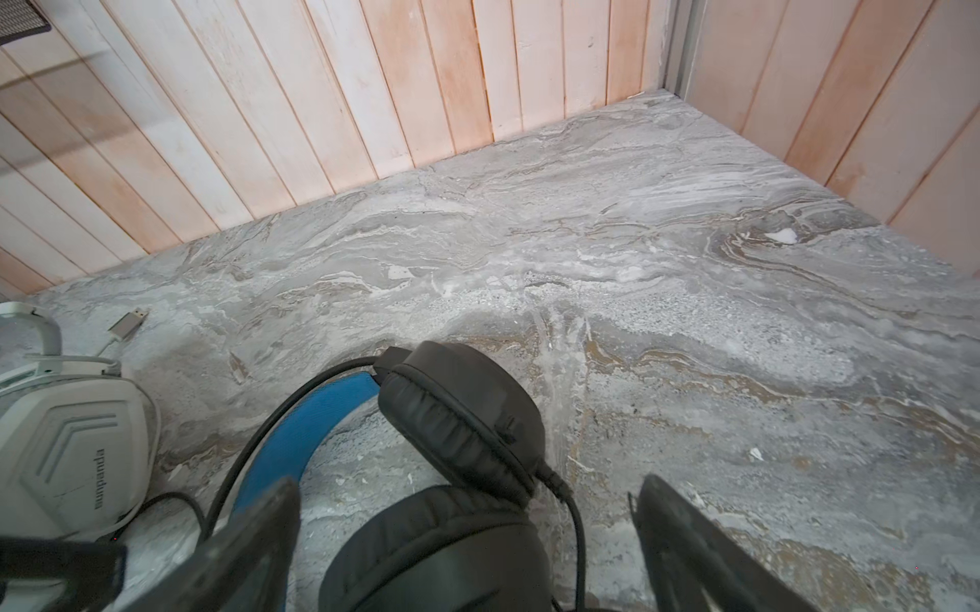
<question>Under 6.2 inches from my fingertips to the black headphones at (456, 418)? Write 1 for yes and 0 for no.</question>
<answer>1</answer>
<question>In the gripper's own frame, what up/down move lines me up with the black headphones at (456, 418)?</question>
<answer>1.2 inches down</answer>
